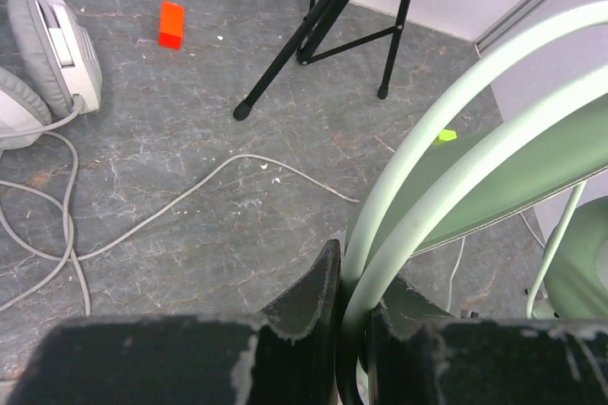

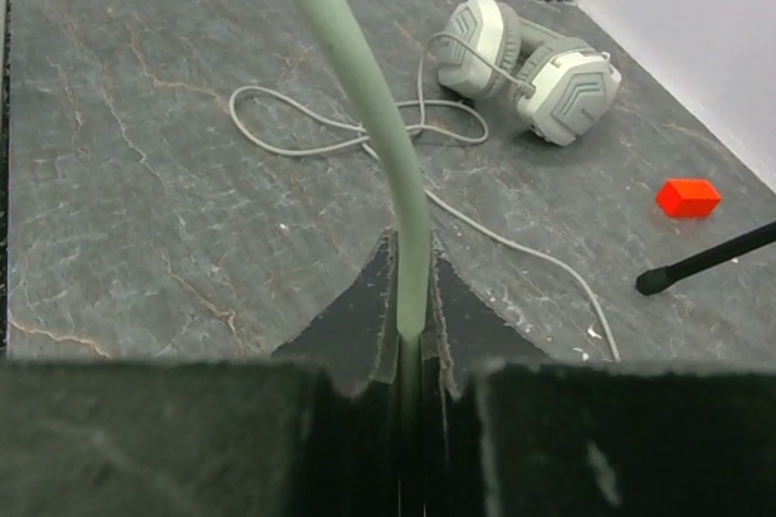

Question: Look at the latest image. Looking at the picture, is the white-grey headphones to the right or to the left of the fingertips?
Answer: right

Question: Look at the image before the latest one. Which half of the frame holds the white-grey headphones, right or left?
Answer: left

